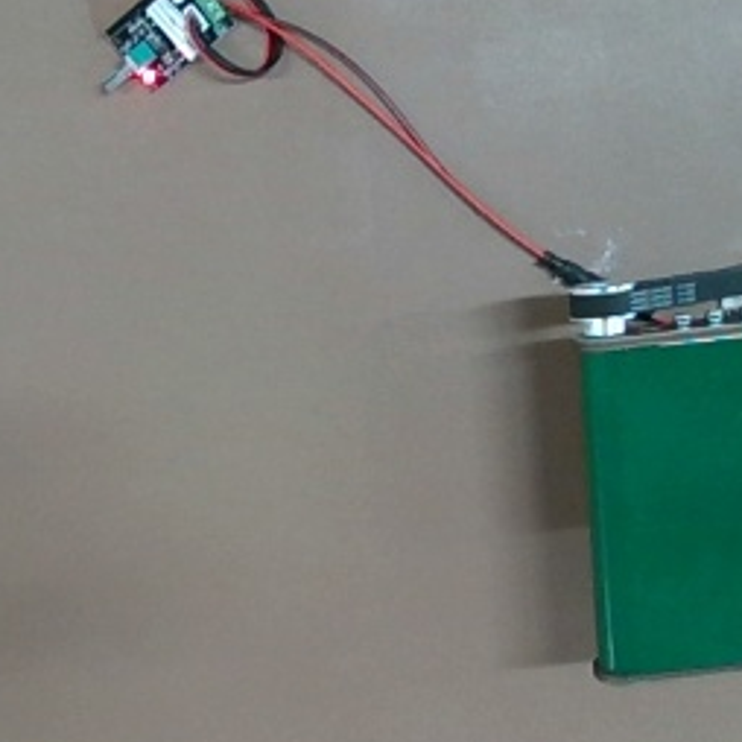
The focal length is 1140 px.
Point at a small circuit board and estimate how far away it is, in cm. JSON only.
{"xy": [165, 33], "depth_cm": 51.0}
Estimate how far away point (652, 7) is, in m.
0.515
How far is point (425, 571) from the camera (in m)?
0.571
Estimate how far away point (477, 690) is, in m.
0.583
